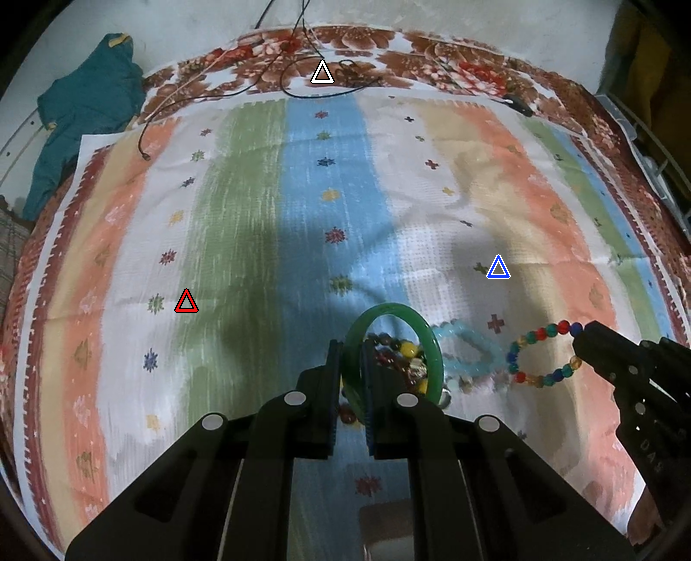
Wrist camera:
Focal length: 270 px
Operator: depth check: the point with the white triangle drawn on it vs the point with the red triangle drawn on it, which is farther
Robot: The point with the white triangle drawn on it
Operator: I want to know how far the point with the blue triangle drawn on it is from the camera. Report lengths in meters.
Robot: 0.251 meters
